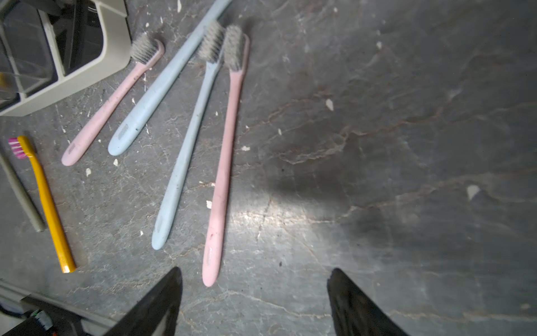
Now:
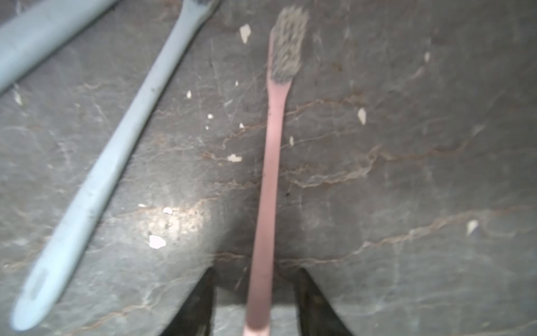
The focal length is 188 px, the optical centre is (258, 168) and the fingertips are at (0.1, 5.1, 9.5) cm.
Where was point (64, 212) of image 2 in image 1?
[167, 186]
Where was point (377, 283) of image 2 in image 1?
[372, 244]
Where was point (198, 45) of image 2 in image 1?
[217, 84]
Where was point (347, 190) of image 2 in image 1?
[328, 163]
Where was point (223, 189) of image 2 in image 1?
[241, 169]
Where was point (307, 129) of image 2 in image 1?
[289, 122]
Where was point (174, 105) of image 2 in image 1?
[210, 121]
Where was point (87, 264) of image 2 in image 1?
[179, 217]
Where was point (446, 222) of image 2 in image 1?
[436, 187]
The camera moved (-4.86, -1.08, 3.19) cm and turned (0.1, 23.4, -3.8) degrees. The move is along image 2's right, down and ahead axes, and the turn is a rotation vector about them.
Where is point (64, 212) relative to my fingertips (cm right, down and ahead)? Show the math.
Same point in image 1: (167, 186)
Lens distortion: small
Without the rotation = (167, 186) rotated by (-0.1, -23.4, 3.8) degrees = (38, 182)
Shift in y = 182 − 212 = -30 px
Pixels from centre = 182 − 168 = 14 px
Depth = (focal length × move down − pixels from centre × move ahead) ÷ shift = (188 × (-1.08) − 14 × 3.19) ÷ (-30) = (-203.04 − 44.66) ÷ (-30) = -247.7 ÷ (-30) = 8.3 cm
Right of the camera ≈ -8.6 cm
Down from the camera ≈ 1.8 cm
From the fingertips = (right, down, depth) − fingertips = (-8.6, 1.8, 8.3) − (0.1, 5.1, 9.5) = (-8.7, -3.3, -1.2) cm
Between the fingers? no
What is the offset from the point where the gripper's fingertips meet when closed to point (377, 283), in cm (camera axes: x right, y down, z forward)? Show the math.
Same point in image 1: (372, 244)
Lens distortion: small
Without the rotation = (372, 244) rotated by (-0.1, -23.4, 3.8) degrees = (280, 238)
Shift in x = 280 − 377 = -97 px
Pixels from centre = 280 − 258 = 22 px
Depth = (focal length × move right − pixels from centre × move ahead) ÷ shift = (188 × (-4.86) − 22 × 3.19) ÷ (-97) = (-913.68 − 70.18) ÷ (-97) = -983.86 ÷ (-97) = 10.1 cm
Right of the camera ≈ 6.4 cm
Down from the camera ≈ 5.8 cm
From the fingertips = (right, down, depth) − fingertips = (6.4, 5.8, 10.1) − (0.1, 5.1, 9.5) = (6.3, 0.7, 0.6) cm
Between the fingers? no
